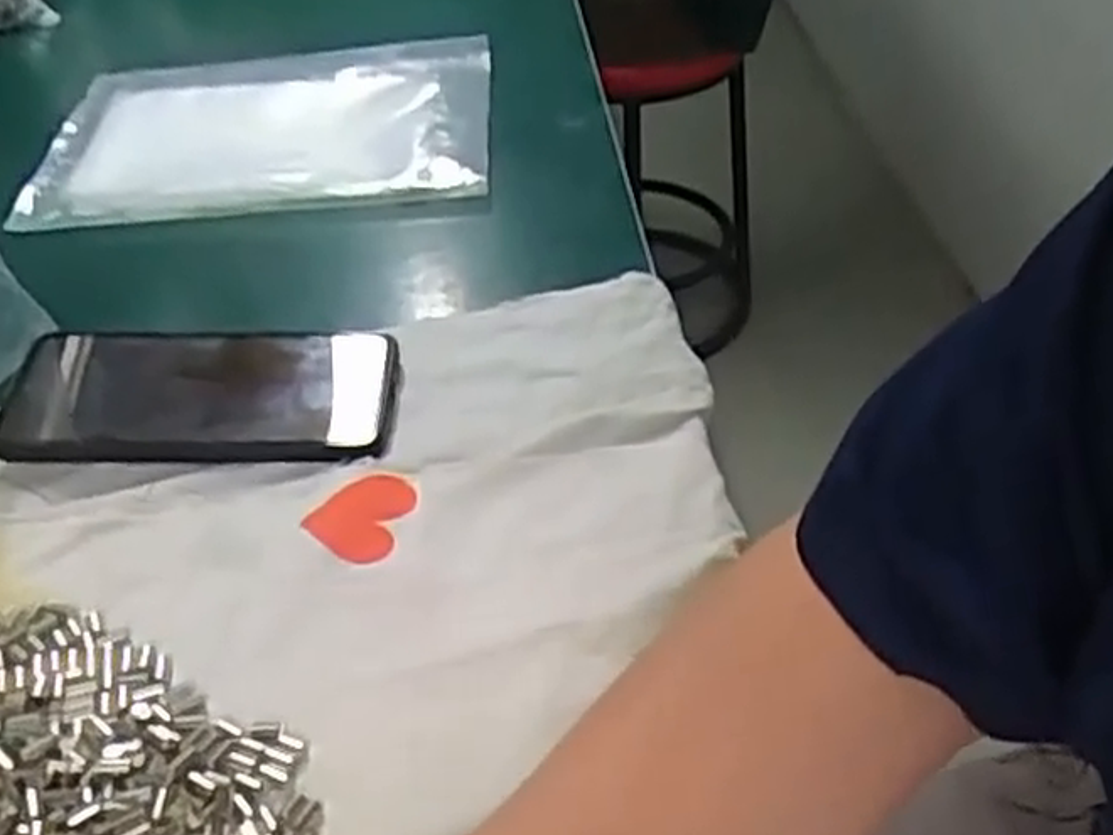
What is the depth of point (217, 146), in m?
0.690
